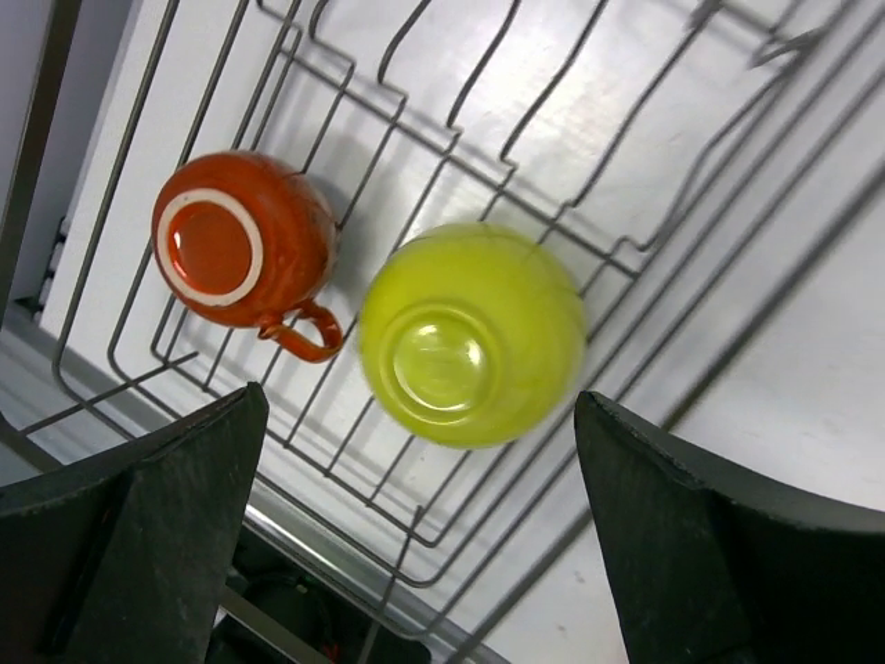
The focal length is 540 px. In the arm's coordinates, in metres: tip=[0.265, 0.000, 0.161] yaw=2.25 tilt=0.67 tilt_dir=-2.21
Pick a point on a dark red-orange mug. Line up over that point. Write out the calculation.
Dark red-orange mug: pixel (244, 234)
Where the gripper would land: (460, 342)
Gap right in the image ≈ -0.092 m
Gap up in the image ≈ 0.040 m
Image right, in the arm's axes = (cos(yaw), sin(yaw)) = (cos(2.25), sin(2.25)) = (-0.628, 0.778)
Image up, in the arm's axes = (-sin(yaw), cos(yaw)) = (-0.778, -0.628)
Move = gap right * image right + gap up * image up = -0.092 * (-0.628, 0.778) + 0.040 * (-0.778, -0.628) = (0.027, -0.097) m
Target = tip + move = (0.265, 0.000) + (0.027, -0.097) = (0.292, -0.097) m
Length of the move = sqrt(0.027^2 + (-0.097)^2) = 0.101 m
Lined up before moving (within 0.02 m)? 0.101 >= 0.02, so no
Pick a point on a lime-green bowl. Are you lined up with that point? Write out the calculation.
Lime-green bowl: pixel (474, 324)
Where the gripper would land: (460, 342)
Gap right in the image ≈ 0.005 m
Gap up in the image ≈ 0.008 m
Image right, in the arm's axes = (cos(yaw), sin(yaw)) = (cos(2.25), sin(2.25)) = (-0.628, 0.778)
Image up, in the arm's axes = (-sin(yaw), cos(yaw)) = (-0.778, -0.628)
Move = gap right * image right + gap up * image up = 0.005 * (-0.628, 0.778) + 0.008 * (-0.778, -0.628) = (-0.009, -0.001) m
Target = tip + move = (0.265, 0.000) + (-0.009, -0.001) = (0.256, -0.001) m
Length of the move = sqrt((-0.009)^2 + (-0.001)^2) = 0.009 m
Lined up (within 0.02 m)? 0.009 < 0.02, so yes
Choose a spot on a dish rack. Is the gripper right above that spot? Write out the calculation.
Dish rack: pixel (631, 273)
Where the gripper would land: (460, 342)
Gap right in the image ≈ 0.072 m
Gap up in the image ≈ 0.021 m
Image right, in the arm's axes = (cos(yaw), sin(yaw)) = (cos(2.25), sin(2.25)) = (-0.628, 0.778)
Image up, in the arm's axes = (-sin(yaw), cos(yaw)) = (-0.778, -0.628)
Move = gap right * image right + gap up * image up = 0.072 * (-0.628, 0.778) + 0.021 * (-0.778, -0.628) = (-0.062, 0.043) m
Target = tip + move = (0.265, 0.000) + (-0.062, 0.043) = (0.203, 0.043) m
Length of the move = sqrt((-0.062)^2 + 0.043^2) = 0.075 m
Lined up (within 0.02 m)? 0.075 >= 0.02, so no
